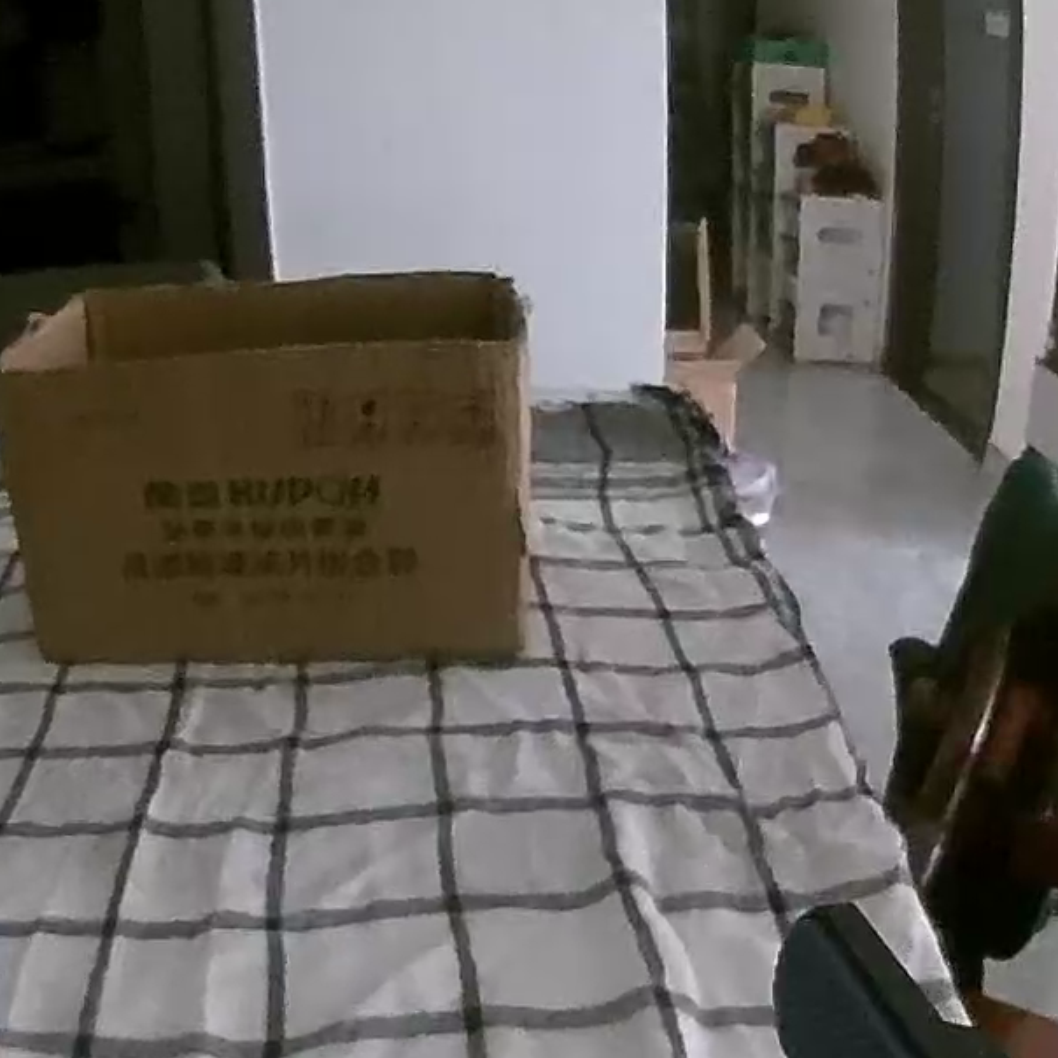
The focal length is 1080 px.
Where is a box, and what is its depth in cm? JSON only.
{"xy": [235, 466], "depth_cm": 45.1}
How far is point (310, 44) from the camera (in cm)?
142.1
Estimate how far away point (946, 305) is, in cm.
299.6
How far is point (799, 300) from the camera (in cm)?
342.4
